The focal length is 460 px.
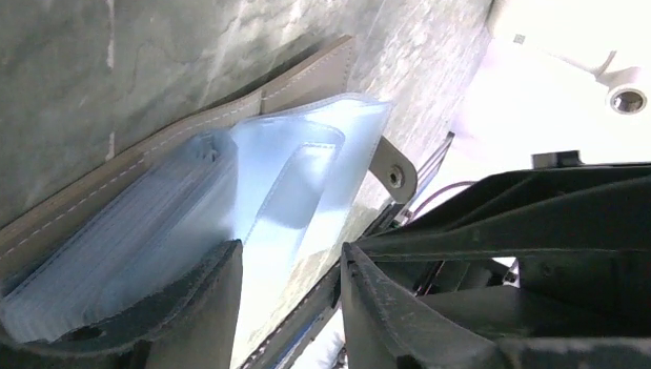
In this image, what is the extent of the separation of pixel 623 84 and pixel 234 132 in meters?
0.428

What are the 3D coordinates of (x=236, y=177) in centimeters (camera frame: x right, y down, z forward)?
(-2.6, -0.2, 13.1)

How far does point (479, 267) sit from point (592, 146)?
32.1 cm

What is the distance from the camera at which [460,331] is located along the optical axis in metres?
0.078

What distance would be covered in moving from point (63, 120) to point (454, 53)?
39.1 centimetres

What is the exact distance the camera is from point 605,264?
15.8 centimetres

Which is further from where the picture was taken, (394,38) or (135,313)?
(394,38)

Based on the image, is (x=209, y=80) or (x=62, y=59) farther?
(x=209, y=80)

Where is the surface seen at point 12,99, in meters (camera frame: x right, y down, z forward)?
(-0.058, -0.016, 0.081)

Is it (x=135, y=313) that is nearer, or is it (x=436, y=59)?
(x=135, y=313)

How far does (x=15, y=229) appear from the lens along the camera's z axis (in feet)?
0.306

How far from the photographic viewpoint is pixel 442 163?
785 millimetres

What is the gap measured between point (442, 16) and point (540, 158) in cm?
16.4

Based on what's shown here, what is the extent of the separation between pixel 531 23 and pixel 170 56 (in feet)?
1.478

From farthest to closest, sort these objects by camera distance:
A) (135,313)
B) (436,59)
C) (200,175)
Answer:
1. (436,59)
2. (200,175)
3. (135,313)

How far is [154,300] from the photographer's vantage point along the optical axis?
0.092 m

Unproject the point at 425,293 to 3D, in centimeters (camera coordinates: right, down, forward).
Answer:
(10.6, 11.7, 48.6)

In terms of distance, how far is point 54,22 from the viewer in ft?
0.267

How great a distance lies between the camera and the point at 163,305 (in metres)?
0.089

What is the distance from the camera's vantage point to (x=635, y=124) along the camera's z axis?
0.621 metres

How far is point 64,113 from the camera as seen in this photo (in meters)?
0.092

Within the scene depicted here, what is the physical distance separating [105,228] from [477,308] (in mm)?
134

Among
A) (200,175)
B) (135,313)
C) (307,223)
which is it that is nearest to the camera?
(135,313)
